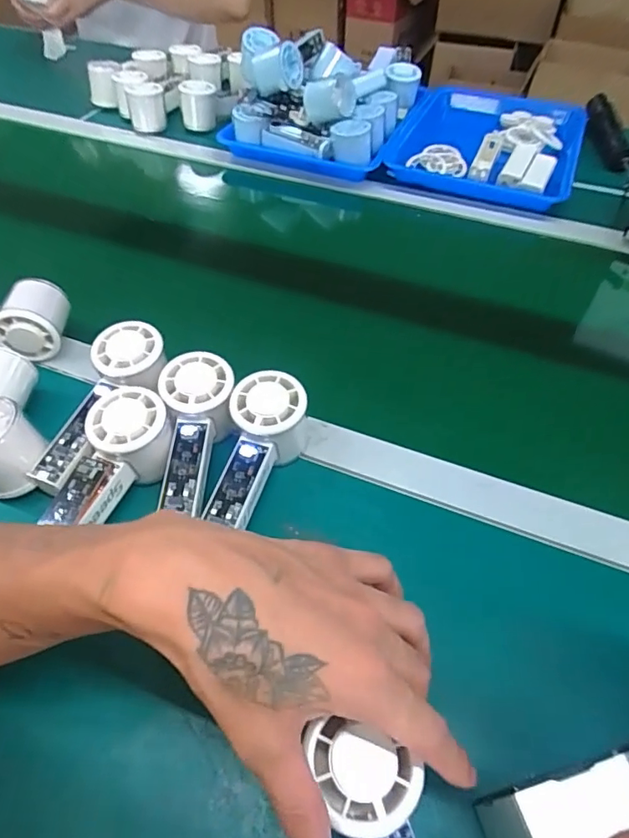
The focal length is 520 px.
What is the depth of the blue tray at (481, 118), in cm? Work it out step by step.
Opposite edges: (395, 134), (577, 167)
Actual size ~ 28.8 cm
Apparent size = sqrt((577 - 395)**2 + (167 - 134)**2) = 185 px
Depth = focal length * actual size / apparent size = 520 * 28.8 / 185 = 81.0 cm
